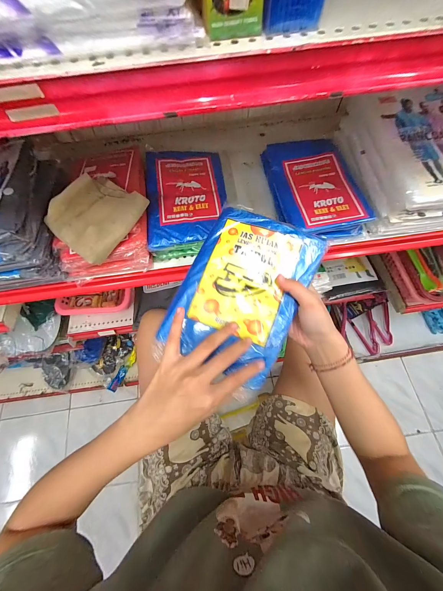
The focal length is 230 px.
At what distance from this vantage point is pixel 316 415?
17.97 inches

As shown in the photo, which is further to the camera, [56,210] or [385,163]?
[385,163]

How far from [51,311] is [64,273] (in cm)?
38.4

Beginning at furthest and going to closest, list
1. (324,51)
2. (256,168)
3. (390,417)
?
1. (256,168)
2. (390,417)
3. (324,51)

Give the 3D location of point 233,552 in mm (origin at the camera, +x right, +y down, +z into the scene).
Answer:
(12, 240, 214)

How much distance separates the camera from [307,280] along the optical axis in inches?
11.10

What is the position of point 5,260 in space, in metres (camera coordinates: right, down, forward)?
(-0.278, -0.045, 0.295)

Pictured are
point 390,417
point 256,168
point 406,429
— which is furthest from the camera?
point 406,429

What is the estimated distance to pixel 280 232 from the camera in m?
0.294

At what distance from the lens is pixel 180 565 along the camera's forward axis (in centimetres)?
20.0

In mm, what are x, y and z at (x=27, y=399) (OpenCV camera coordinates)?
(-841, 450, 997)

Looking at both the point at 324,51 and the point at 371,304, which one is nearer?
the point at 324,51

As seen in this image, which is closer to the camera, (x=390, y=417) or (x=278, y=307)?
(x=278, y=307)

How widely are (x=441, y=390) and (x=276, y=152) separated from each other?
1.240 metres

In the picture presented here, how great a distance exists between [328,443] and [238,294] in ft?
1.242

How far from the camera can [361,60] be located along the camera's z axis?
6.54 inches

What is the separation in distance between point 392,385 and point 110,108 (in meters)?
1.330

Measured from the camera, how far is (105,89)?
0.532 ft

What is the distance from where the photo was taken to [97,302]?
0.632 metres

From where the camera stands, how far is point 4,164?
33.6 centimetres

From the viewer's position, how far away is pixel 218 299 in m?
0.289

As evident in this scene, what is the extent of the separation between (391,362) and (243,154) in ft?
3.679

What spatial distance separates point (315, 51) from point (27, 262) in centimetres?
37.6
